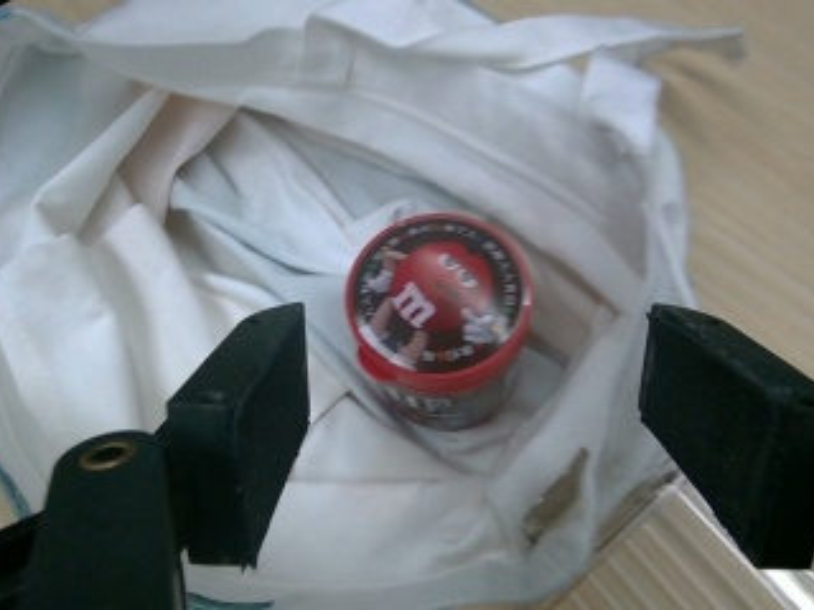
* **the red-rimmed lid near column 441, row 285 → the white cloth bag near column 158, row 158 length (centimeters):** 18.2
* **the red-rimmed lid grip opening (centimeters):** 6.2
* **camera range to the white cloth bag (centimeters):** 27.9
